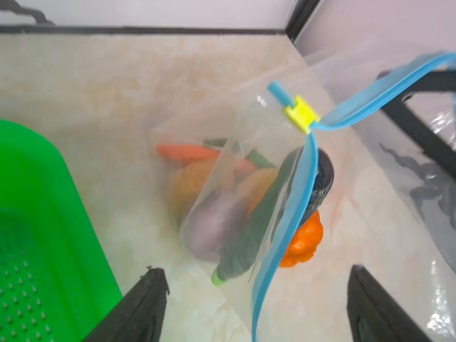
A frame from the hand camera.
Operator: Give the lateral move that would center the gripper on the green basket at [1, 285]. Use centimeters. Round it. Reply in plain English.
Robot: The left/right gap between the gripper fingers and the green basket at [1, 285] measures 22 cm left.
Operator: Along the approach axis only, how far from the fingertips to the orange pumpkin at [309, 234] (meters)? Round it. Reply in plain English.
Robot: The remaining forward travel before the fingers are even with the orange pumpkin at [309, 234] is 0.11 m.
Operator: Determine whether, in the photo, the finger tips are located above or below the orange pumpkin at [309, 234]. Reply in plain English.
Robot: In the photo, the finger tips are below the orange pumpkin at [309, 234].
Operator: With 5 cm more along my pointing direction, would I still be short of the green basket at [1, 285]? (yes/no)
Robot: Yes
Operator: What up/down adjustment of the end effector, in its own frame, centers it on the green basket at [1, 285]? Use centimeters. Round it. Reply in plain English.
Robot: For the arm to point straight at the green basket at [1, 285], its up/down shift in the gripper's frame is 12 cm down.
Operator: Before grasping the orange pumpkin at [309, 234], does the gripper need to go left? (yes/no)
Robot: No
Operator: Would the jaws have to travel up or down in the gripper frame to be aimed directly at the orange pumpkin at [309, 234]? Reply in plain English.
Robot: In the gripper's frame, the vertical direction toward the orange pumpkin at [309, 234] is down.
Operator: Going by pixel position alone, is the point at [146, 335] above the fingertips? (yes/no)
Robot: No.
